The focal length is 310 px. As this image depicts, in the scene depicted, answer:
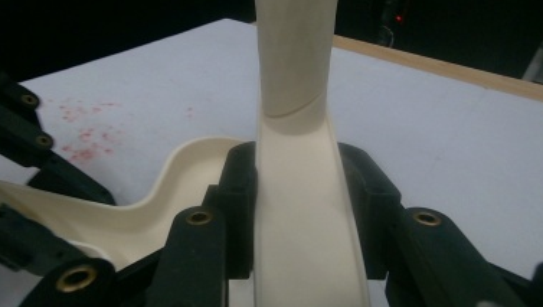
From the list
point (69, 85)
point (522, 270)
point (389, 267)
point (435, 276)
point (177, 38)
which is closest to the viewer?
point (435, 276)

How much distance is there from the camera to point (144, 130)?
267mm

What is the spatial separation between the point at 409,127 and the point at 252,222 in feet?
0.751

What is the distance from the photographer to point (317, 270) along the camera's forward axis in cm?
7.3

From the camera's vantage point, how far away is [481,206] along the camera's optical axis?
0.651 feet

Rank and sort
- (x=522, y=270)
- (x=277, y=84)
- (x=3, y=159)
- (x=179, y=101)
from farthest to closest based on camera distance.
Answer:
(x=179, y=101)
(x=3, y=159)
(x=522, y=270)
(x=277, y=84)

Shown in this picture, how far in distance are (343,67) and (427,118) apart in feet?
0.415

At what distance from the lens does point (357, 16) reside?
5.038ft

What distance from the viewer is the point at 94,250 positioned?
0.510ft

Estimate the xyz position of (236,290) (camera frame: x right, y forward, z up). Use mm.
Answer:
(-17, 152, -67)

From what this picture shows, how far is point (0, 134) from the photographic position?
5.56 inches

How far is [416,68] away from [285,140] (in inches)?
14.29

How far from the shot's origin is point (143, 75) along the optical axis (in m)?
0.354

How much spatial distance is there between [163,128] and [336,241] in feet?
0.739

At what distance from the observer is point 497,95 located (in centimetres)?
31.4

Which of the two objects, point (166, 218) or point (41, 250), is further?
point (166, 218)

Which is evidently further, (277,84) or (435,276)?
(277,84)

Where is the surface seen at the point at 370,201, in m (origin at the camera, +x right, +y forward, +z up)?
(0.025, 0.077, -0.012)

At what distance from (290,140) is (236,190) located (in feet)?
0.122

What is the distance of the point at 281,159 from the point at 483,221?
160mm

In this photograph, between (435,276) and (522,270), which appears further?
(522,270)

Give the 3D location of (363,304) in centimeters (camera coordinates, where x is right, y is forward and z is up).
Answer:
(2.0, 6.8, -3.3)

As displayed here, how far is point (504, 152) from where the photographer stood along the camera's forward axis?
9.59 inches
